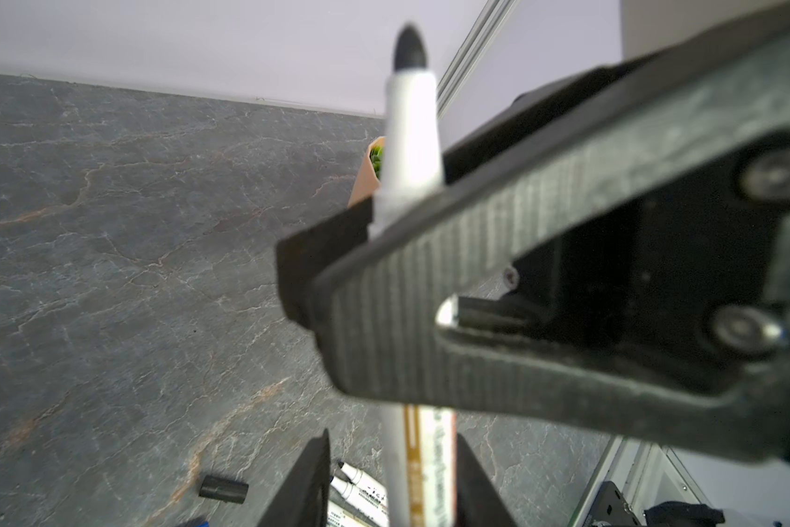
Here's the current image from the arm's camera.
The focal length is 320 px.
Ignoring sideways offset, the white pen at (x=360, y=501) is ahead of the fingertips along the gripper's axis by 11 cm.
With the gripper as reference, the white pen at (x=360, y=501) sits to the left.
